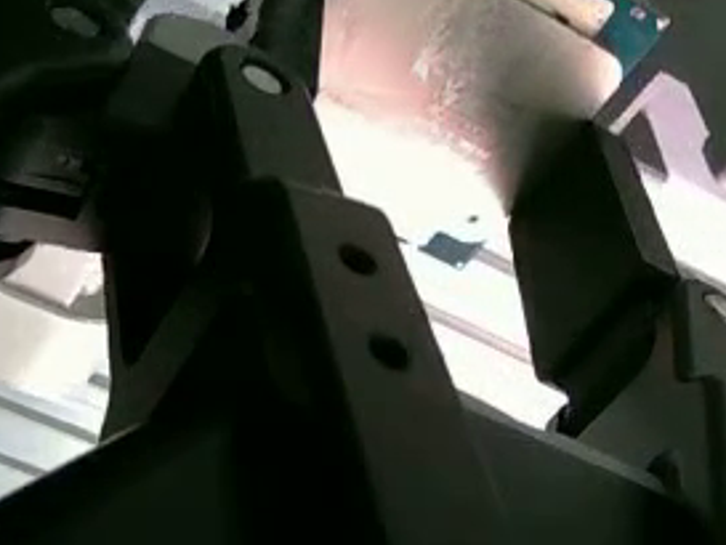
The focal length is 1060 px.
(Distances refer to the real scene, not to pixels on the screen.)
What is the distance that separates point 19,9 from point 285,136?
0.030 meters

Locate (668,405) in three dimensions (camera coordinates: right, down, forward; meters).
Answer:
(0.031, 0.013, 0.110)

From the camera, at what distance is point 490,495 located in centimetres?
7.5

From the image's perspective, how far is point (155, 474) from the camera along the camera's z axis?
7.4 cm

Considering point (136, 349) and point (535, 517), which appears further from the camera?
point (136, 349)

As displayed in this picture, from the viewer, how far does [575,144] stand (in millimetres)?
155

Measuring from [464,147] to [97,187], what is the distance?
0.209 feet

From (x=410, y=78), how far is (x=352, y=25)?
12 millimetres

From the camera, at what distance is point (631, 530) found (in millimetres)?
89

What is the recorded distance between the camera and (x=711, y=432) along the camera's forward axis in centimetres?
9.9

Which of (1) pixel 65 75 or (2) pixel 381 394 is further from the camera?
(1) pixel 65 75

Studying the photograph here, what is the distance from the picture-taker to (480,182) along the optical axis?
0.161 meters

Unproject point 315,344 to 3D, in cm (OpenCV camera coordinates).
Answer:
(-0.4, 0.5, 8.1)

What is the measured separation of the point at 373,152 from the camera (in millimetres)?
156

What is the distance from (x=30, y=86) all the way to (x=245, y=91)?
2.2cm

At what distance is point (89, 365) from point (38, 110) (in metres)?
0.173

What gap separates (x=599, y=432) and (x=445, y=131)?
0.177ft

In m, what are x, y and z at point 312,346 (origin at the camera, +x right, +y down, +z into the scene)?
(-0.004, 0.005, 0.081)

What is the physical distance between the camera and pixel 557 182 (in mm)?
156

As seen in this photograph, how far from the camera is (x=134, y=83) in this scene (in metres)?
0.111
